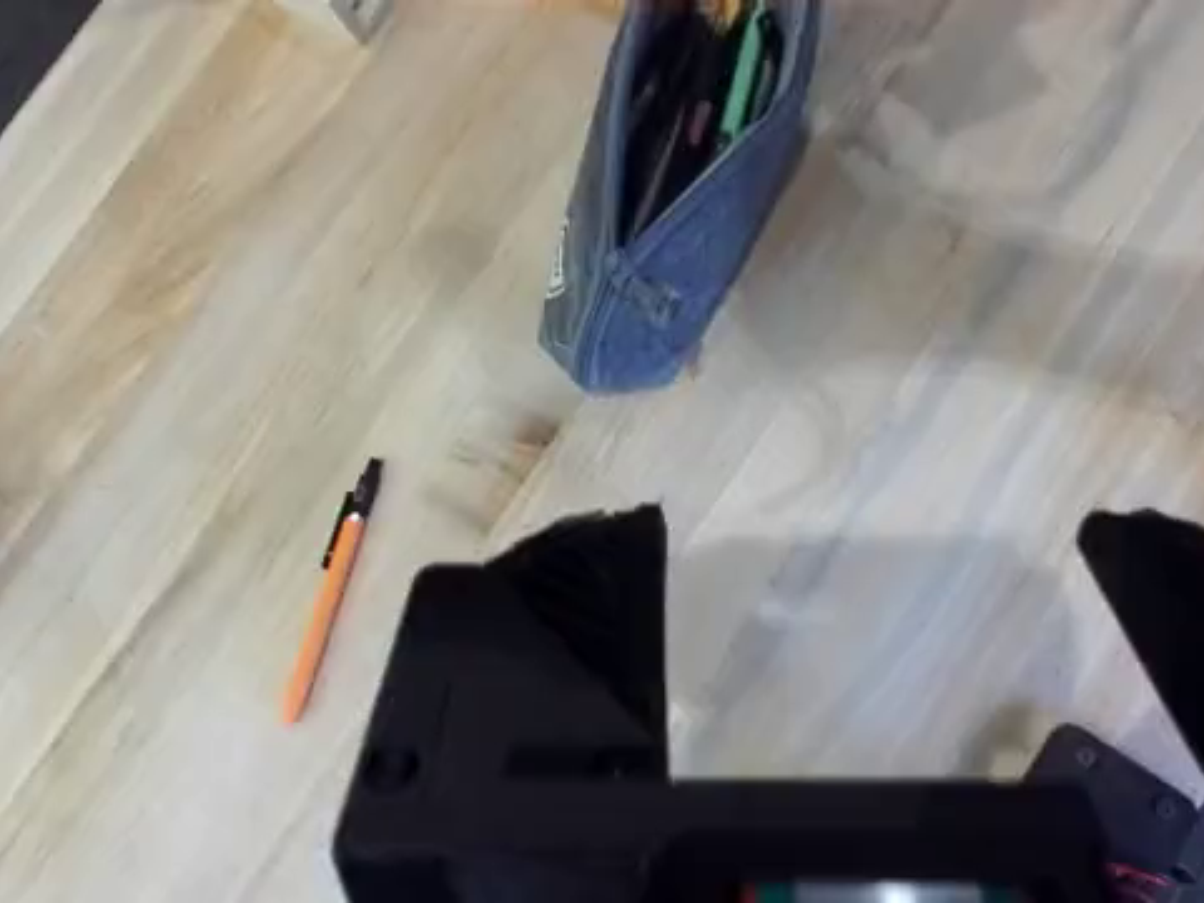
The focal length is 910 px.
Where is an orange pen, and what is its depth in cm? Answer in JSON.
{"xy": [359, 500], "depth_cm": 49.0}
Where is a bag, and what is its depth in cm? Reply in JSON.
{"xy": [638, 287], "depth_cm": 41.3}
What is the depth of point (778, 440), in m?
0.474
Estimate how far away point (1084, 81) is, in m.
0.483
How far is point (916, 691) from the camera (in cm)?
44.6
